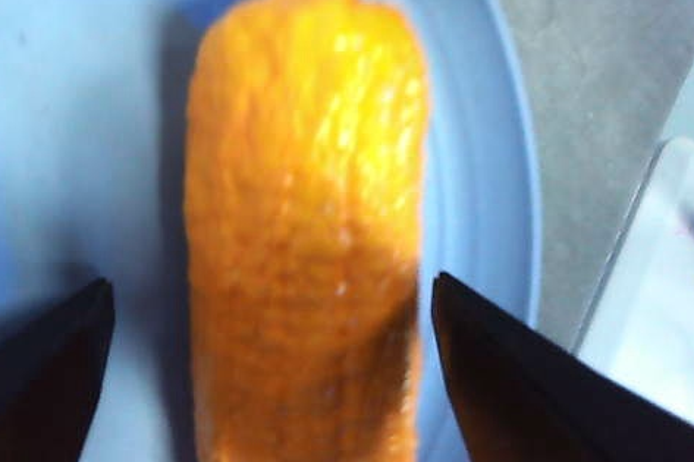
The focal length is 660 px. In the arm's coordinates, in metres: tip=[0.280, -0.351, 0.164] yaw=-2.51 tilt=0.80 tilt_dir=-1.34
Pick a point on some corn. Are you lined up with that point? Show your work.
Corn: pixel (301, 251)
Where the gripper would land if lowered straight down: (280, 294)
Offset right in the image: about -0.003 m
Offset up in the image: about 0.005 m
Image right, in the arm's axes = (cos(yaw), sin(yaw)) = (cos(-2.51), sin(-2.51)) = (-0.807, -0.590)
Image up, in the arm's axes = (-sin(yaw), cos(yaw)) = (0.590, -0.807)
Move = offset right * image right + offset up * image up = -0.003 * (-0.807, -0.590) + 0.005 * (0.590, -0.807) = (0.005, -0.002) m
New position = tip + move = (0.280, -0.351) + (0.005, -0.002) = (0.285, -0.353) m
Length of the move = sqrt(0.005^2 + (-0.002)^2) = 0.005 m
Lined up (within 0.02 m)? 0.005 < 0.02, so yes
